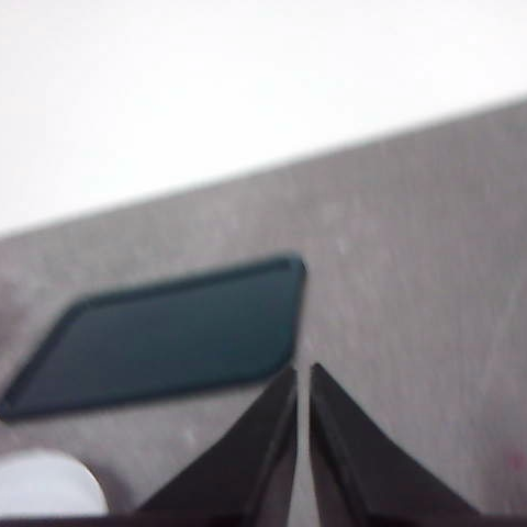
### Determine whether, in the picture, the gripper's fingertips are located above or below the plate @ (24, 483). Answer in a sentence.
The gripper's fingertips appear above the plate @ (24, 483) in the picture.

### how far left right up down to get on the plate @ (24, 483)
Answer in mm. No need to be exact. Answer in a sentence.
Move 187 millimeters left and 188 millimeters down.

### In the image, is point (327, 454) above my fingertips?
No.

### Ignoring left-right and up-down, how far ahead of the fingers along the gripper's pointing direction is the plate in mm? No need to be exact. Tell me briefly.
Close to 154 millimeters.

